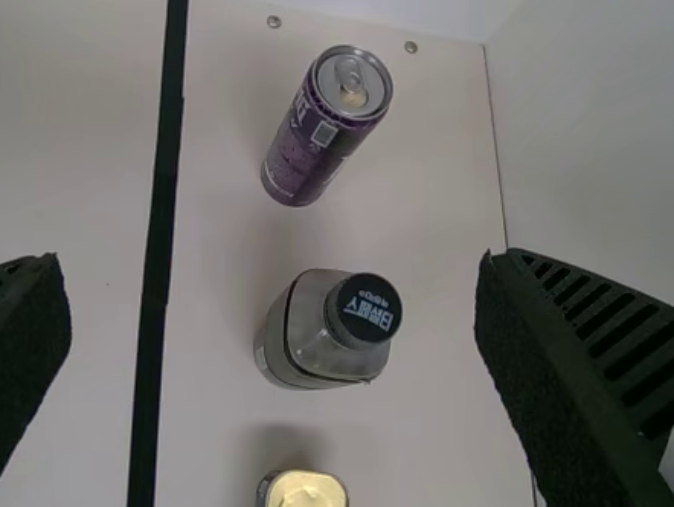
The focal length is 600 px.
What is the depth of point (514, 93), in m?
0.57
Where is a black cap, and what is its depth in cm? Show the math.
Position in the image: (363, 307)
Endpoints: (327, 310), (401, 310)
Apparent size = 401 - 327 = 74 px
True size ~ 4.1 cm
Distance from the camera = focal length * true size / apparent size = 600 * 4.1 / 74 = 33.2 cm
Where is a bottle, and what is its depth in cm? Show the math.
Position in the image: (325, 333)
Endpoints: (328, 269), (328, 387)
Apparent size = 387 - 269 = 118 px
True size ~ 7.0 cm
Distance from the camera = focal length * true size / apparent size = 600 * 7.0 / 118 = 35.6 cm
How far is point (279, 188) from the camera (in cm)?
48.5
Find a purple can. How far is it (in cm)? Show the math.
Position in the image: (342, 100)
Endpoints: (293, 102), (353, 150)
Apparent size = sqrt((353 - 293)**2 + (150 - 102)**2) = 77 px
True size ~ 5.1 cm
Distance from the camera = focal length * true size / apparent size = 600 * 5.1 / 77 = 39.7 cm
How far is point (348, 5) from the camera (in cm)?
57.3
